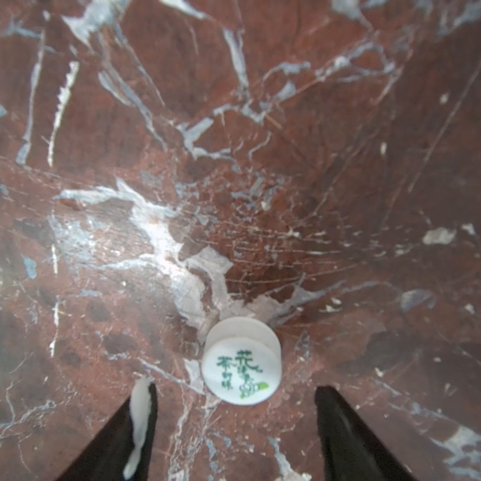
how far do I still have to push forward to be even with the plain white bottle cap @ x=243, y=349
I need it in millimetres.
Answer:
6 mm
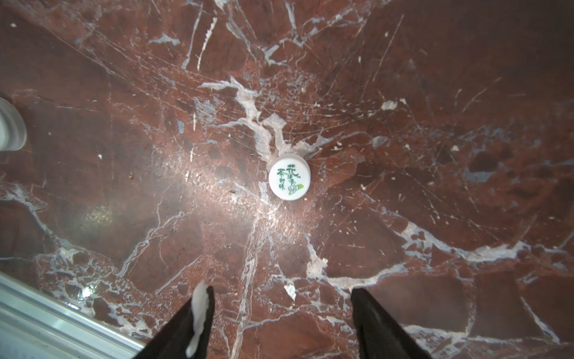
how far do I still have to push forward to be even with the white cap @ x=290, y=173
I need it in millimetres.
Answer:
64 mm
